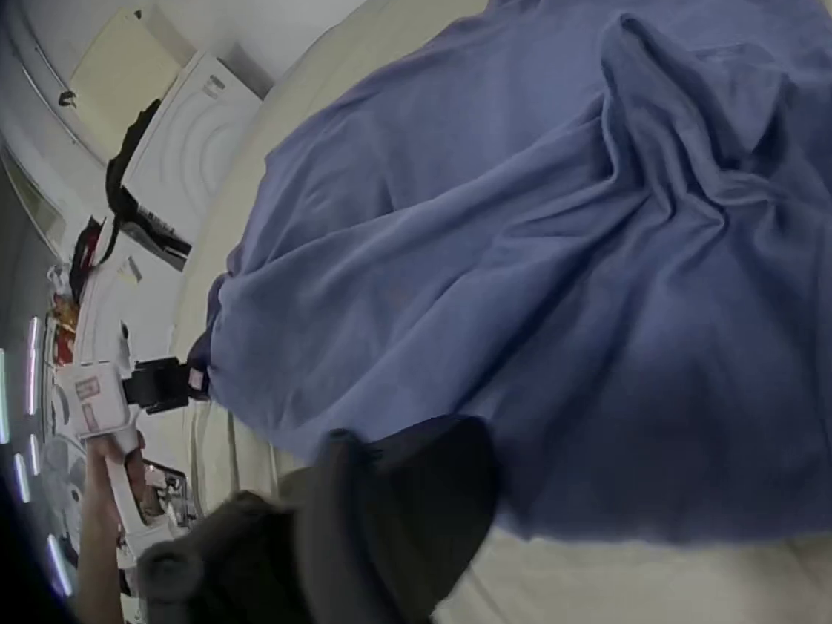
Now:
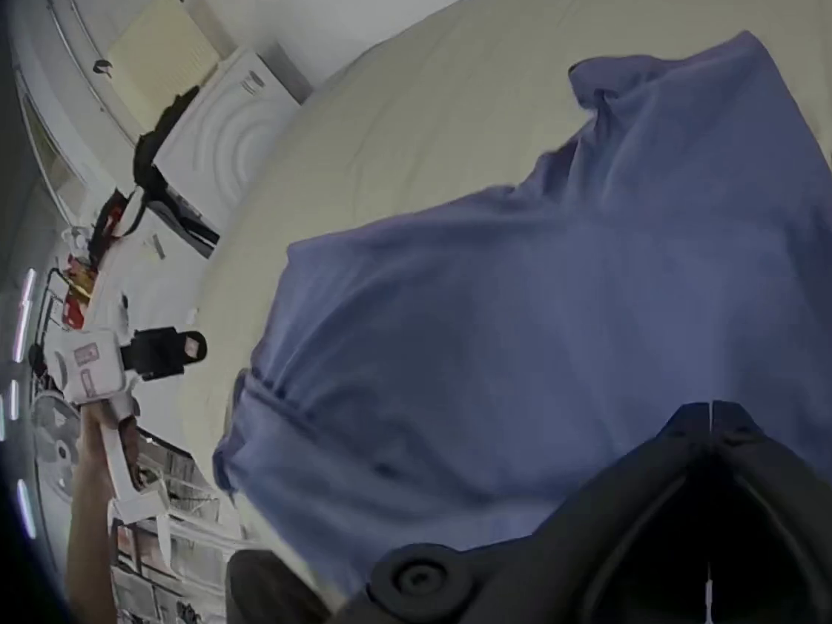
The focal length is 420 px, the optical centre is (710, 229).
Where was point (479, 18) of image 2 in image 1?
out of view
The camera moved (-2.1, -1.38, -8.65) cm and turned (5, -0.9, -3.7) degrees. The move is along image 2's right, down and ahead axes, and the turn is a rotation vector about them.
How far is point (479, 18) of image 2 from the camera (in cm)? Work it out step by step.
In image 1: out of view, so can't triangulate
Estimated depth ≈ 66.0 cm
